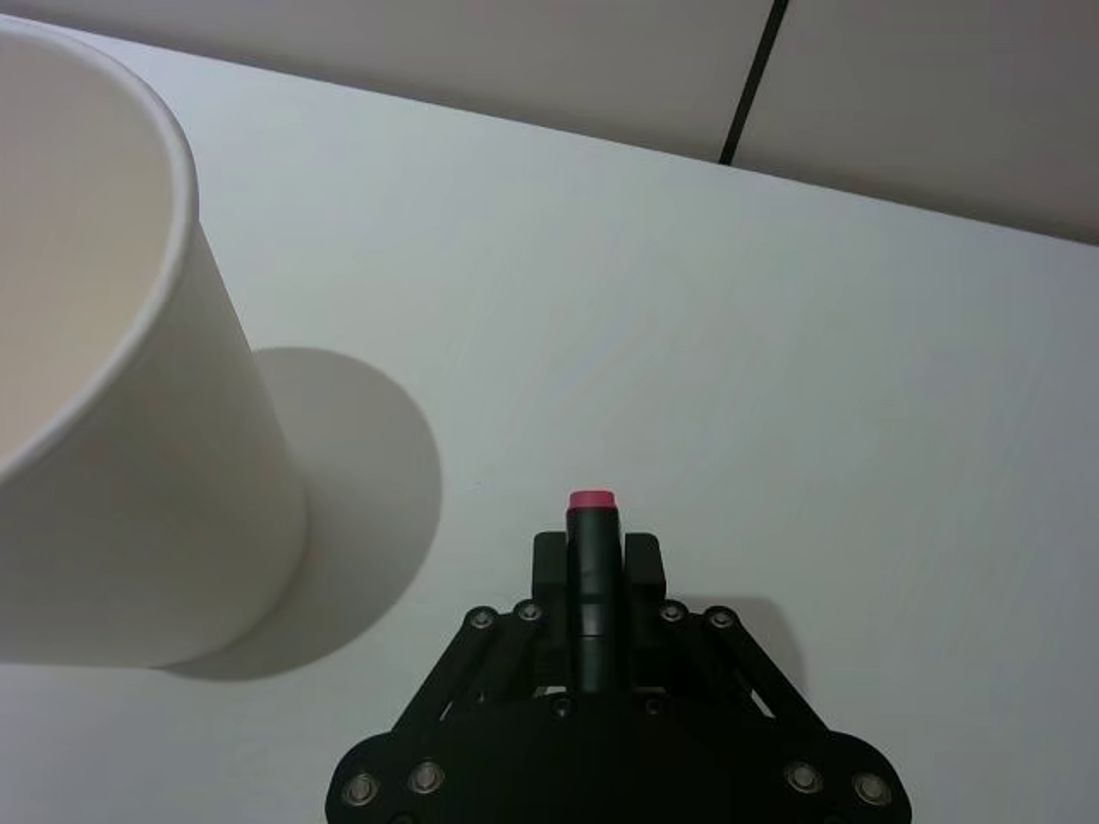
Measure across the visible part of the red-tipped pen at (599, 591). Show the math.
Actual size ~ 1.2 cm
Edge pixels: (569, 592), (622, 591)
Size in the image = sqrt((622 - 569)**2 + (592 - 591)**2) = 53 px
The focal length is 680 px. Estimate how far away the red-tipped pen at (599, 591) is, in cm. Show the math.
Distance = focal length * actual size / size in the image = 680 * 1.2 / 53 = 15.4 cm
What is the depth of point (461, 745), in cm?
11.2
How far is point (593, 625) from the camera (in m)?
0.15
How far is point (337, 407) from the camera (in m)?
0.19
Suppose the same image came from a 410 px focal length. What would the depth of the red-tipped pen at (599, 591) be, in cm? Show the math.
Distance = focal length * actual size / size in the image = 410 * 1.2 / 53 = 9.3 cm
